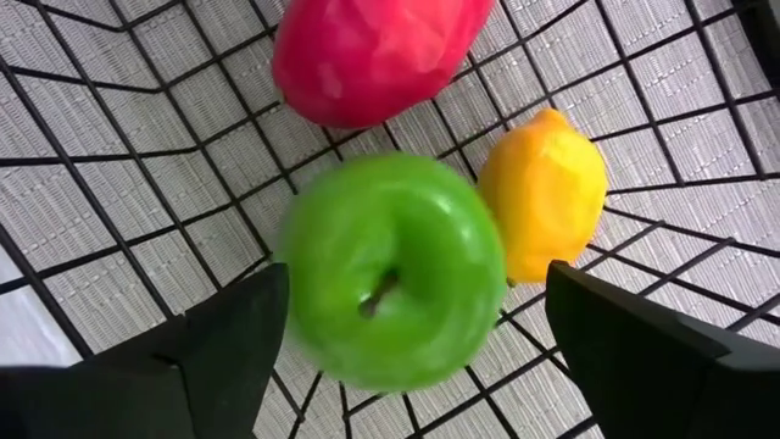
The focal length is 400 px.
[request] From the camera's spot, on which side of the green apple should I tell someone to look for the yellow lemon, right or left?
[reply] right
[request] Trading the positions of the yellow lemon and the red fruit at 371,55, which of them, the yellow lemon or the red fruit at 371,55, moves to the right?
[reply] the red fruit
